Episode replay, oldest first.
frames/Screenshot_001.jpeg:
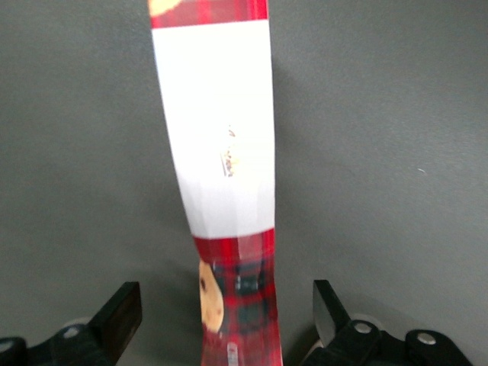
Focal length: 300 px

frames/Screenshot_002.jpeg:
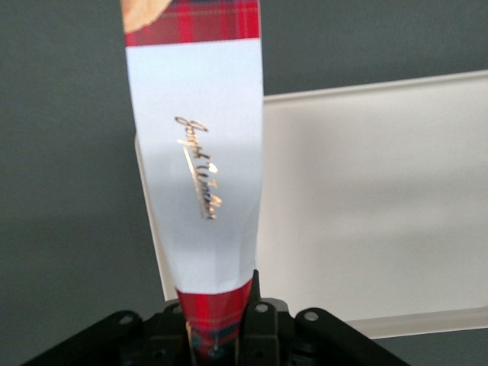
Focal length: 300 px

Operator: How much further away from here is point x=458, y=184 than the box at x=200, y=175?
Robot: 8.7 inches
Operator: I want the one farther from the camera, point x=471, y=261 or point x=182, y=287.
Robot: Point x=471, y=261
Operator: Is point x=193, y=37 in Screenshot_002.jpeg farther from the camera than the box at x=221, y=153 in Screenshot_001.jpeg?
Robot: No
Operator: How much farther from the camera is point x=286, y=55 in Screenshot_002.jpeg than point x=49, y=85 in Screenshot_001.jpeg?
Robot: 3.8 inches
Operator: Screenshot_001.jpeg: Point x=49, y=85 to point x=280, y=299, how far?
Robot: 8.3 inches
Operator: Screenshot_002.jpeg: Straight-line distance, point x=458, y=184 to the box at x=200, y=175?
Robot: 12.5 inches
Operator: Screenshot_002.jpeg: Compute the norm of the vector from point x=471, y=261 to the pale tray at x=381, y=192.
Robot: 5.1 inches
